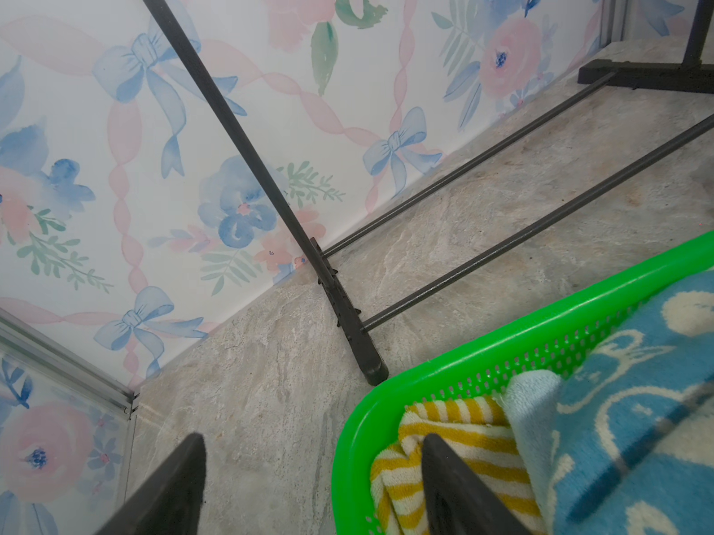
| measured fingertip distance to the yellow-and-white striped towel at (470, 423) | 17.4 centimeters. |
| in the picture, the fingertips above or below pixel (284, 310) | Below. |
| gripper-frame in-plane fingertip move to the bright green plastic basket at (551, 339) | 16.4 centimeters right, then 4.7 centimeters down. |
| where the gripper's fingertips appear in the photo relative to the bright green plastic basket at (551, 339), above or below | Below. |
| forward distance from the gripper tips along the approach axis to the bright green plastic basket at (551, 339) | 10.8 centimeters. |
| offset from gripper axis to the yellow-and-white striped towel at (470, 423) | 11.0 centimeters right, then 10.2 centimeters down. |
